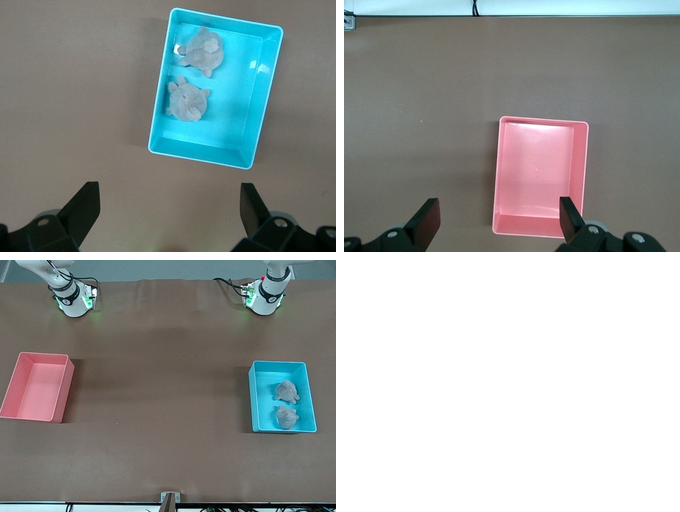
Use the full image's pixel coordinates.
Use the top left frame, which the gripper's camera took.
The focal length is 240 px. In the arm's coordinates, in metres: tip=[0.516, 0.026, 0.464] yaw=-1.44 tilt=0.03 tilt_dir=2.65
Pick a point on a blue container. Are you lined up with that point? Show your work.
Blue container: pixel (261, 94)
Spot straight below the gripper: (183, 114)
Offset right in the picture ~ 0.181 m
Offset up in the picture ~ 0.042 m
Picture right, in the arm's axes = (cos(yaw), sin(yaw)) = (cos(-1.44), sin(-1.44)) = (0.130, -0.991)
Picture up, in the arm's axes = (-sin(yaw), cos(yaw)) = (0.991, 0.130)
Move = offset right * picture right + offset up * picture up = 0.181 * (0.130, -0.991) + 0.042 * (0.991, 0.130) = (0.065, -0.174) m
New position = tip + move = (0.516, 0.026) + (0.065, -0.174) = (0.581, -0.148) m
Length of the move = sqrt(0.065**2 + (-0.174)**2) = 0.186 m
Lined up (within 0.02 m)? 0.186 >= 0.02, so no
